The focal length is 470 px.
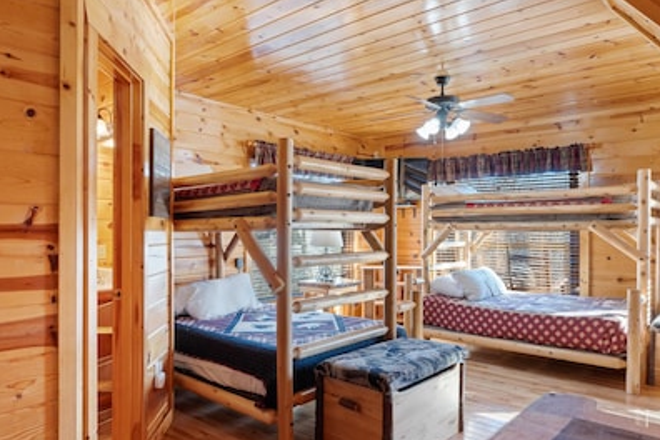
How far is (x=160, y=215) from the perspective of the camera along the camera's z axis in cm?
284

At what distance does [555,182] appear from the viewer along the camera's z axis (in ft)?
17.9

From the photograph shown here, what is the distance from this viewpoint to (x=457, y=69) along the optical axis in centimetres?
383

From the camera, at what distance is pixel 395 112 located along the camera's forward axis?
5.23 m

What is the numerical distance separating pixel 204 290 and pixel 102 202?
1.35 m

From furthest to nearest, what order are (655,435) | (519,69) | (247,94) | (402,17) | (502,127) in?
1. (502,127)
2. (247,94)
3. (519,69)
4. (402,17)
5. (655,435)

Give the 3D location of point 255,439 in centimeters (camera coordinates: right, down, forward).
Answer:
(-47, 136, 285)

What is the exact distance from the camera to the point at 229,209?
116 inches

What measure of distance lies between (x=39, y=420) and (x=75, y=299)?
43cm

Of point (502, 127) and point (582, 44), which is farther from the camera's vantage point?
point (502, 127)

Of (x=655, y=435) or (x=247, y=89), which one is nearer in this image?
(x=655, y=435)

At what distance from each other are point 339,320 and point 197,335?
1044 millimetres

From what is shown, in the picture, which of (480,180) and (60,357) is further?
(480,180)

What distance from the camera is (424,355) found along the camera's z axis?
107 inches

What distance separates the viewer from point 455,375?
9.52 ft

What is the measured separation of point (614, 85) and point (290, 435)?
12.7 feet

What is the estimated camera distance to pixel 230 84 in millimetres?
4202

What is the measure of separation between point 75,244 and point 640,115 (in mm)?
5263

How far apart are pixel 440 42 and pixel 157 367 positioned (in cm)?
280

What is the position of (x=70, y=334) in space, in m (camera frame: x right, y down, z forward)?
(-0.93, 0.41, 1.62)

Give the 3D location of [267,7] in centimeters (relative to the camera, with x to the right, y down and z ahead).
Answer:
(-37, -121, 275)

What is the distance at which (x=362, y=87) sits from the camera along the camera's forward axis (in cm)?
435

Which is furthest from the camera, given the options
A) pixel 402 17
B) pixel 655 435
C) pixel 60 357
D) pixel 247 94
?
pixel 247 94
